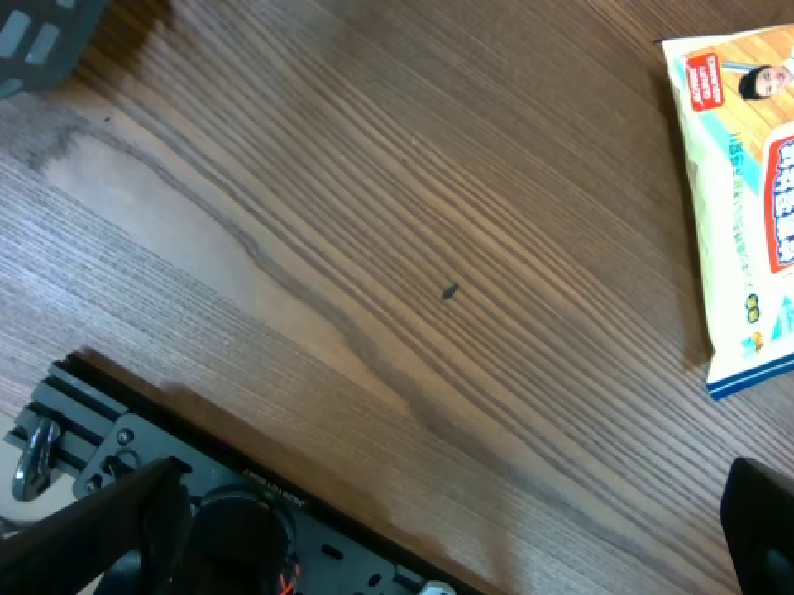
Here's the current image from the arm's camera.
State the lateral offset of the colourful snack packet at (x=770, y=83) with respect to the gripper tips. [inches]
Best guess: 7 inches right.
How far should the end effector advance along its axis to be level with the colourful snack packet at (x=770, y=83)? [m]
0.24 metres in the pointing direction.
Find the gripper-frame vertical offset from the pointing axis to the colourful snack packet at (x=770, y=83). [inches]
The gripper should go 2 inches up.
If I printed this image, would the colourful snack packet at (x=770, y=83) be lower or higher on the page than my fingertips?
In the image, the colourful snack packet at (x=770, y=83) appears higher than the fingertips.
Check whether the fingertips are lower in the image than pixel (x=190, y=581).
No.
